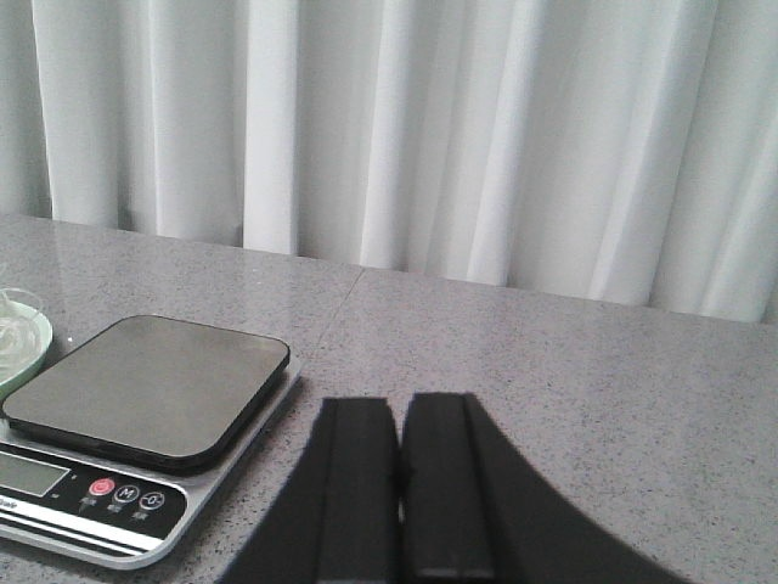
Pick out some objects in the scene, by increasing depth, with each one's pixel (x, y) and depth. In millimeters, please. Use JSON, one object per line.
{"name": "digital kitchen scale", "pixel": [108, 455], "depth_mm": 335}
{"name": "green bowl", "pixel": [22, 377], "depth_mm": 413}
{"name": "white curtain", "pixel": [621, 151], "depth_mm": 659}

